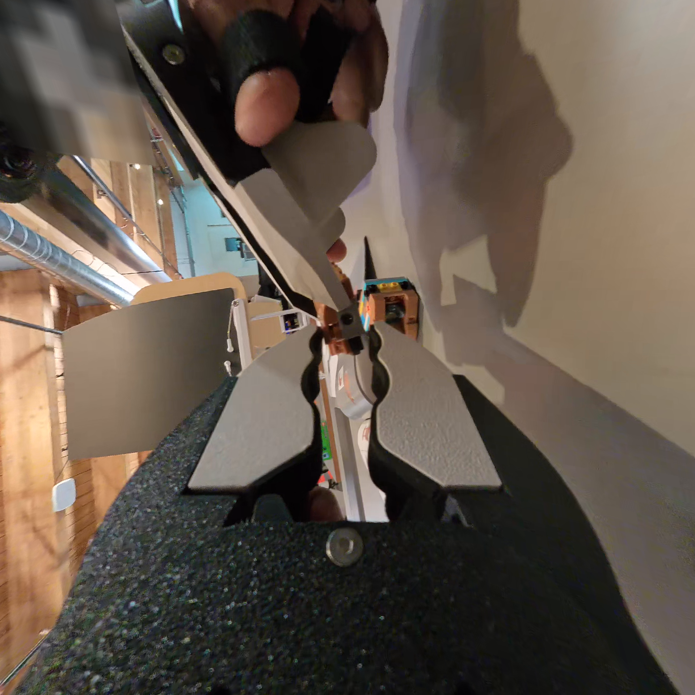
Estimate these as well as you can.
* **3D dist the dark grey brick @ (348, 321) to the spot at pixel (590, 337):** 8.5 cm
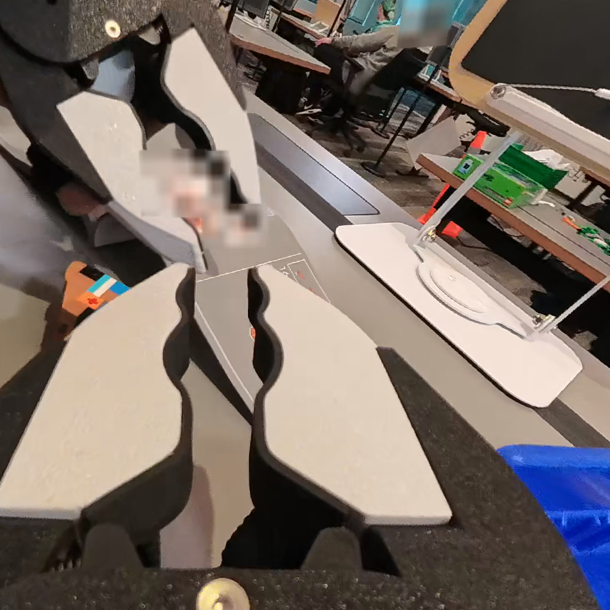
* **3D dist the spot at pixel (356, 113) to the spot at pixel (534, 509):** 436.6 cm
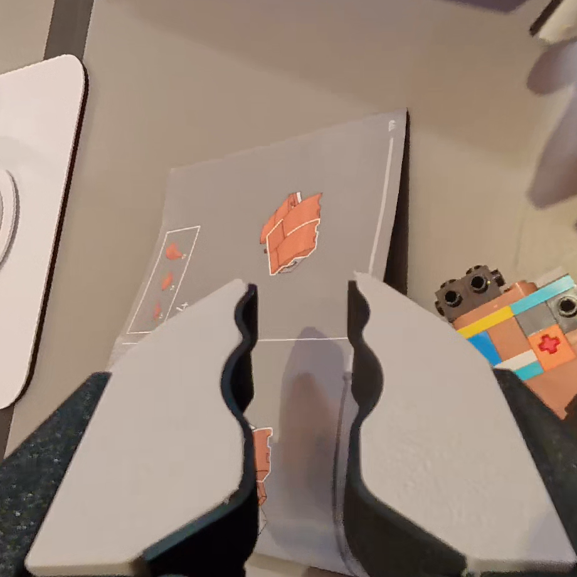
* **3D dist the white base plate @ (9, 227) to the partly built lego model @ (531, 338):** 31.6 cm
